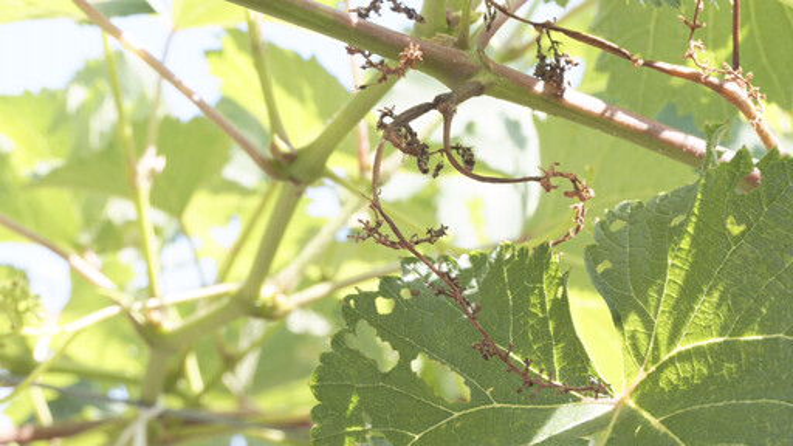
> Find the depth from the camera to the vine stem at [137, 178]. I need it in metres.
0.638
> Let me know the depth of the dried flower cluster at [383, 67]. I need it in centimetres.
45.3
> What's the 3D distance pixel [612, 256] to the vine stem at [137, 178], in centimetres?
24.4
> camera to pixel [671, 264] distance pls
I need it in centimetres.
46.7
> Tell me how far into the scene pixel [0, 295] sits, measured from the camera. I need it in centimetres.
59.0
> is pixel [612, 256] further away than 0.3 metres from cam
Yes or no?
yes
